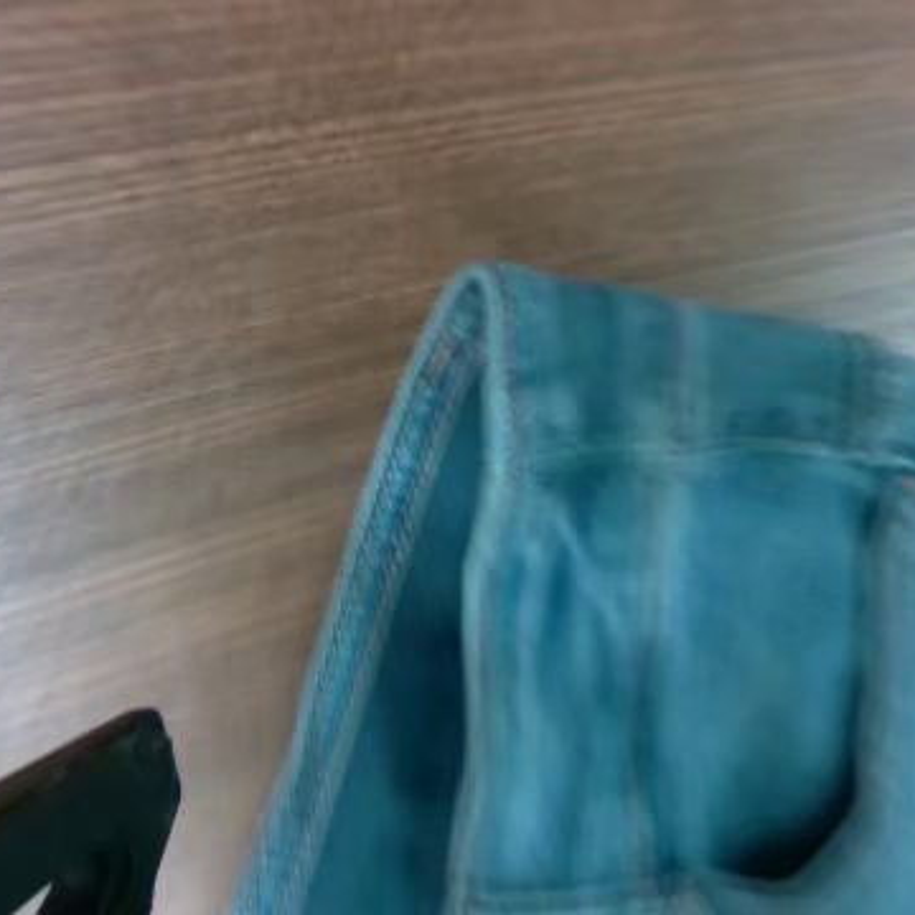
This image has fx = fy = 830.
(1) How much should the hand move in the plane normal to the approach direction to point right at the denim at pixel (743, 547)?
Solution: 3.6 centimetres to the right and 2.3 centimetres down
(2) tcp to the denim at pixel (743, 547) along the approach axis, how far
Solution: Approx. 8.2 centimetres
